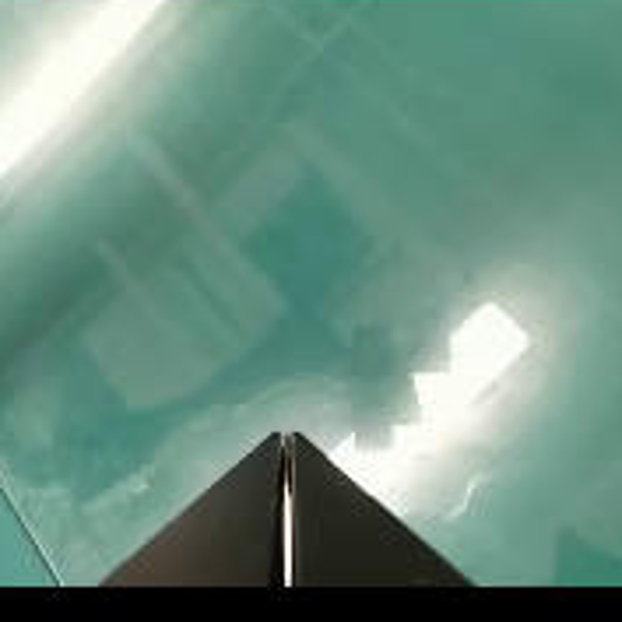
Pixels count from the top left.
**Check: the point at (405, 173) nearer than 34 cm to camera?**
no

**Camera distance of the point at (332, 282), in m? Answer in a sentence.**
The distance between the lens and the point at (332, 282) is 0.493 m.

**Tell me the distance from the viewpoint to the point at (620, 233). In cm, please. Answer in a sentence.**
Relative to the camera, the point at (620, 233) sits at a depth of 44.2 cm.

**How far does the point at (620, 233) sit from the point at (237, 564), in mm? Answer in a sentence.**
The 3D distance between the point at (237, 564) and the point at (620, 233) comes to 383 mm.

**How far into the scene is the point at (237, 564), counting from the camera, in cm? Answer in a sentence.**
Seen from the camera, the point at (237, 564) lies at a depth of 10.8 cm.

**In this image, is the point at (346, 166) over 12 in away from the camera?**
yes

